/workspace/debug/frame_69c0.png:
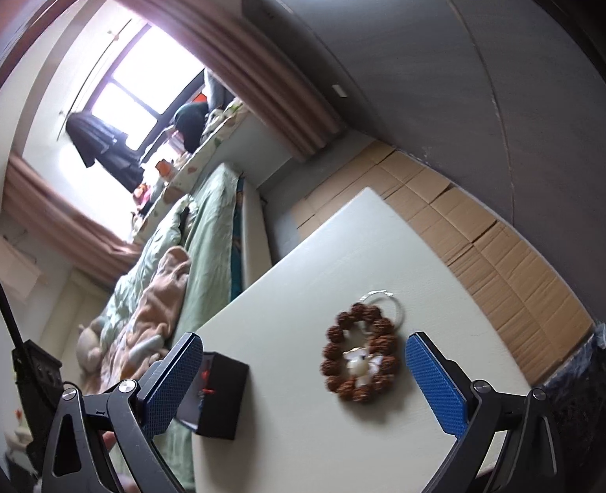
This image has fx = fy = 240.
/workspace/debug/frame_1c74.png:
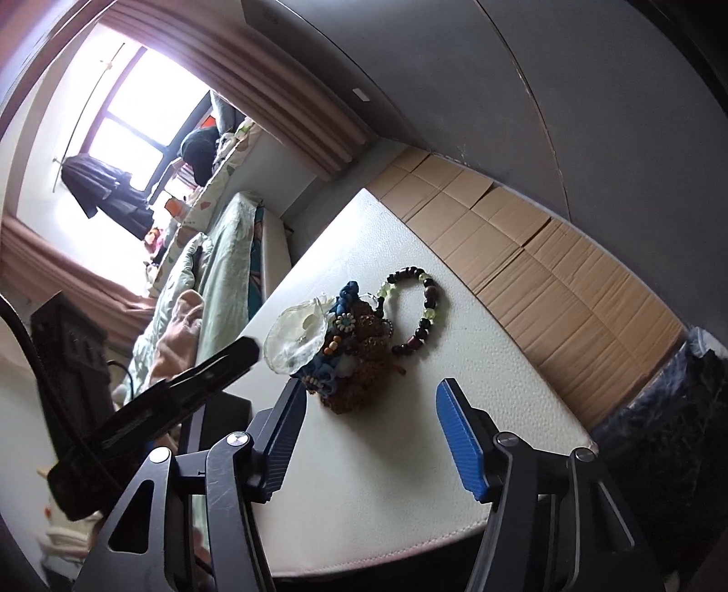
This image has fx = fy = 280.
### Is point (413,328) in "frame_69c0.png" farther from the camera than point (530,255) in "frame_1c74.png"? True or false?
False

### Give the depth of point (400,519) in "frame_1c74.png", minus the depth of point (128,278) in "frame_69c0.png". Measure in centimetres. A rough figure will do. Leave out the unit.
-100

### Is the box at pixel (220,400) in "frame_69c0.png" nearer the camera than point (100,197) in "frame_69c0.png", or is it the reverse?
box at pixel (220,400) in "frame_69c0.png"

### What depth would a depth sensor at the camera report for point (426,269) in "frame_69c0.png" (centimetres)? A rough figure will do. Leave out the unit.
21

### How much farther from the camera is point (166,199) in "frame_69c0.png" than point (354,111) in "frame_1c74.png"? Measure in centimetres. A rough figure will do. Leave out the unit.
30

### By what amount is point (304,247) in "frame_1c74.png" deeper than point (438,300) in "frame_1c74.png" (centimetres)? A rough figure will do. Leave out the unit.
129

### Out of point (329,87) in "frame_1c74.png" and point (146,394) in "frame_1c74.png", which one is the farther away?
point (329,87) in "frame_1c74.png"

